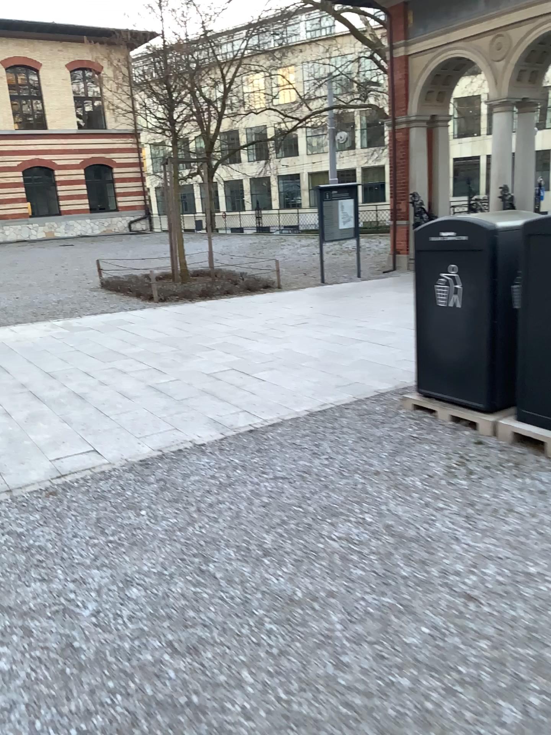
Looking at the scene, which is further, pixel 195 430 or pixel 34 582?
pixel 195 430

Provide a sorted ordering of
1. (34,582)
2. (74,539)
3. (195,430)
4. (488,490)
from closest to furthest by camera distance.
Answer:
(34,582), (74,539), (488,490), (195,430)

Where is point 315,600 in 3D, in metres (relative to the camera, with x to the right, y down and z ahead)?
(0.16, 0.95, 2.40)

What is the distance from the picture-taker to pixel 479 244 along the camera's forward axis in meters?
3.80

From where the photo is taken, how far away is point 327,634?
7.25 ft

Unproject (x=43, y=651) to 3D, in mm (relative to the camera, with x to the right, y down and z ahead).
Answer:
(-829, 1047, 2178)

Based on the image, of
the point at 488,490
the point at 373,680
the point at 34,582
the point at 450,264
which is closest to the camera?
the point at 373,680

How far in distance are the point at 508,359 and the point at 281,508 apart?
6.21 ft

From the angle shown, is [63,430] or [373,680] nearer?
[373,680]

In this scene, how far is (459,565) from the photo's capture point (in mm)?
2588

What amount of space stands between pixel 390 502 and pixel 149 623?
139cm

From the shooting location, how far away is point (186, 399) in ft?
16.3

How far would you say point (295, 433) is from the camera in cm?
420

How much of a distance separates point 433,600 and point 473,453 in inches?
58.6

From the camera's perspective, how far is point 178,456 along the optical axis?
392cm

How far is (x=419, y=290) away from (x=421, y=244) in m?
0.34

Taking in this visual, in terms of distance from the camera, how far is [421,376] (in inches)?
177

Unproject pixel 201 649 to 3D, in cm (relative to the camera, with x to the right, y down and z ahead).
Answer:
(-26, 103, 216)

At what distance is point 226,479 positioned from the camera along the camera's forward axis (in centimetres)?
353

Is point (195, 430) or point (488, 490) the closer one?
point (488, 490)

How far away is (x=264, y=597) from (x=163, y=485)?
48.7 inches

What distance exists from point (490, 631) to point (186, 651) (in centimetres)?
109

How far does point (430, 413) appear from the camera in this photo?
14.5 ft
